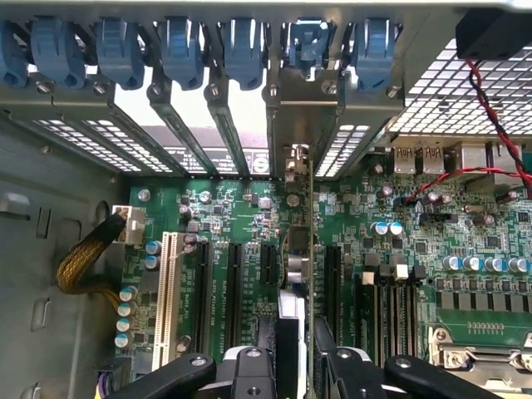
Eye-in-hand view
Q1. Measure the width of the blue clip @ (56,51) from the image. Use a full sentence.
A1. Side to side, the width of the blue clip @ (56,51) is about 1.4 cm.

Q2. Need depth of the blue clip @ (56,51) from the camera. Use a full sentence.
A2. The distance between the camera and the blue clip @ (56,51) comes out to 10.2 cm.

